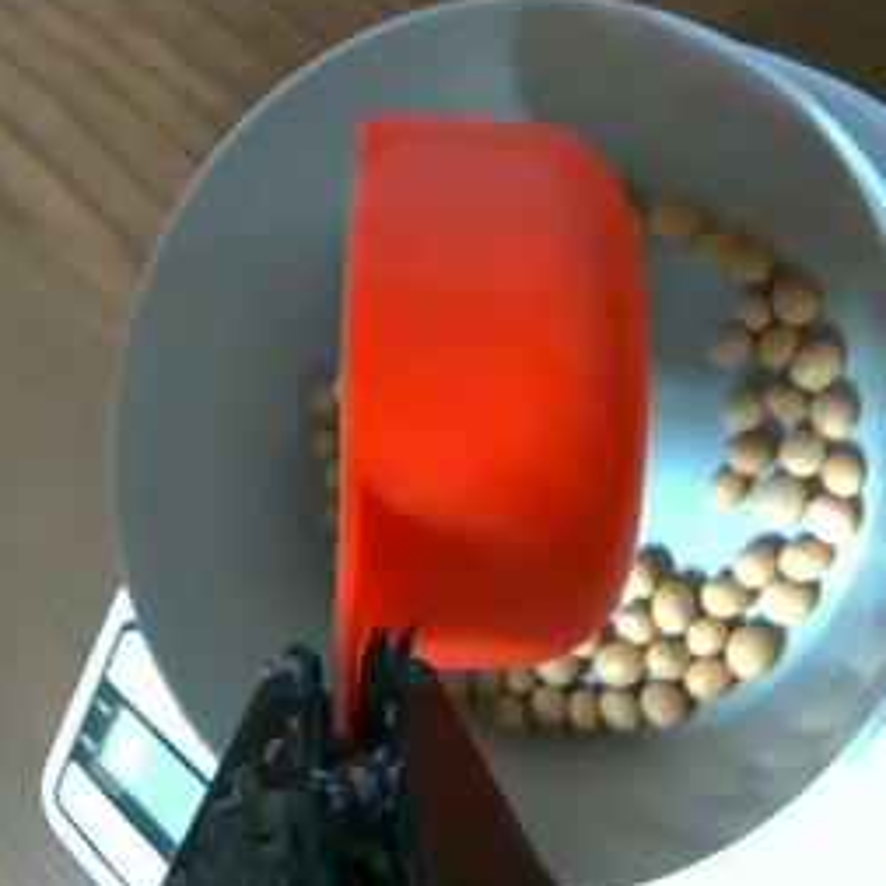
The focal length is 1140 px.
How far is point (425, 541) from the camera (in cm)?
10.6
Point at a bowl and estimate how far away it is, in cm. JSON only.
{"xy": [632, 800], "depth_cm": 15.3}
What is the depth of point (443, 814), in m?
0.068
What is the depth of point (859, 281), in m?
0.150
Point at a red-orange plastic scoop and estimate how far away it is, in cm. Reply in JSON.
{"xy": [492, 302], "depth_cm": 11.0}
